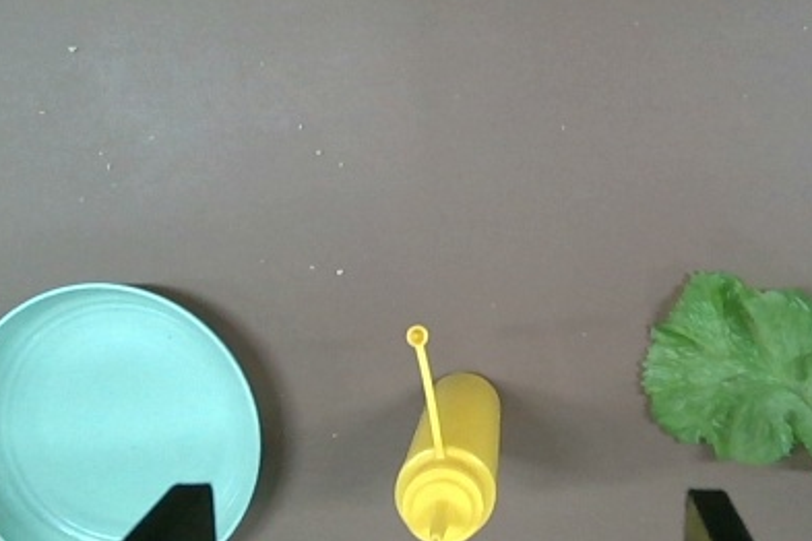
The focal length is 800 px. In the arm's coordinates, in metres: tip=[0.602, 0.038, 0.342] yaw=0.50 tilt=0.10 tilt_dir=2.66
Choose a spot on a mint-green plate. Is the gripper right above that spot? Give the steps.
Mint-green plate: pixel (100, 399)
Going straight down, the gripper lands at: (518, 289)
Offset right in the image: about -0.274 m
Offset up in the image: about -0.070 m
Image right, in the arm's axes = (cos(yaw), sin(yaw)) = (cos(0.50), sin(0.50)) = (0.878, 0.479)
Image up, in the arm's axes = (-sin(yaw), cos(yaw)) = (-0.479, 0.878)
Move = offset right * image right + offset up * image up = -0.274 * (0.878, 0.479) + (-0.070) * (-0.479, 0.878) = (-0.207, -0.193) m
New position = tip + move = (0.602, 0.038) + (-0.207, -0.193) = (0.395, -0.155) m
Length of the move = sqrt((-0.207)^2 + (-0.193)^2) = 0.283 m
Lined up (within 0.02 m)? 0.283 >= 0.02, so no
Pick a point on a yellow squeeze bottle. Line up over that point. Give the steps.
Yellow squeeze bottle: pixel (449, 471)
Going straight down, the gripper lands at: (518, 289)
Offset right in the image: about -0.027 m
Offset up in the image: about -0.065 m
Image right, in the arm's axes = (cos(yaw), sin(yaw)) = (cos(0.50), sin(0.50)) = (0.878, 0.479)
Image up, in the arm's axes = (-sin(yaw), cos(yaw)) = (-0.479, 0.878)
Move = offset right * image right + offset up * image up = -0.027 * (0.878, 0.479) + (-0.065) * (-0.479, 0.878) = (0.007, -0.070) m
New position = tip + move = (0.602, 0.038) + (0.007, -0.070) = (0.609, -0.032) m
Length of the move = sqrt(0.007^2 + (-0.070)^2) = 0.070 m
Lined up before the move (within 0.02 m)? 0.070 >= 0.02, so no
